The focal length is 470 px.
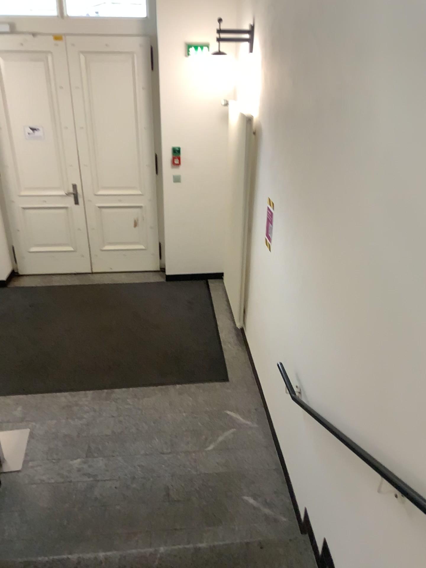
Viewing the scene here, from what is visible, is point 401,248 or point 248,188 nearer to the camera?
point 401,248

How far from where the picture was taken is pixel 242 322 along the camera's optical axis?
4.87m

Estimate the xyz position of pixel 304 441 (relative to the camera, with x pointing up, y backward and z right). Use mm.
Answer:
(-1002, -2887, 562)

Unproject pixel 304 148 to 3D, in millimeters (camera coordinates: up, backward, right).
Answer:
(735, -2686, 523)

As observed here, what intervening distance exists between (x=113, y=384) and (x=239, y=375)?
112 centimetres

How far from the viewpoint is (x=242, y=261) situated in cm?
455

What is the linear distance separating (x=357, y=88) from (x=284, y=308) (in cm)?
167

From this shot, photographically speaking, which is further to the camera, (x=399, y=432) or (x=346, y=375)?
(x=346, y=375)

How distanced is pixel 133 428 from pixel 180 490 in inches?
27.4

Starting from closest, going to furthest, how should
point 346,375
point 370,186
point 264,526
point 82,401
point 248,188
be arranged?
point 370,186 → point 346,375 → point 264,526 → point 82,401 → point 248,188

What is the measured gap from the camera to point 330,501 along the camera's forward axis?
2.38 m

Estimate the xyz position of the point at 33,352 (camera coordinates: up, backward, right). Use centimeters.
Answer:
(-72, -454, -172)

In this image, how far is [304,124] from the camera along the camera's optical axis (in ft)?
8.77

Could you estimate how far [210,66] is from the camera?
402 centimetres

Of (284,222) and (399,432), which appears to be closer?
(399,432)

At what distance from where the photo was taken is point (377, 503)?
1794 mm

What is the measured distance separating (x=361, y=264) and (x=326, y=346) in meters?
0.64

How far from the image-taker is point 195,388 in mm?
4098

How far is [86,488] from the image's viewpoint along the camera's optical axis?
316 centimetres

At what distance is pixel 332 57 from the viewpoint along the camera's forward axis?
7.13ft

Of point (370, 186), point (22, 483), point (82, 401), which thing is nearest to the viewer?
point (370, 186)

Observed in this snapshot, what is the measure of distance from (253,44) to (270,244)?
1896 mm

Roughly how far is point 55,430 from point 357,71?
3.20m
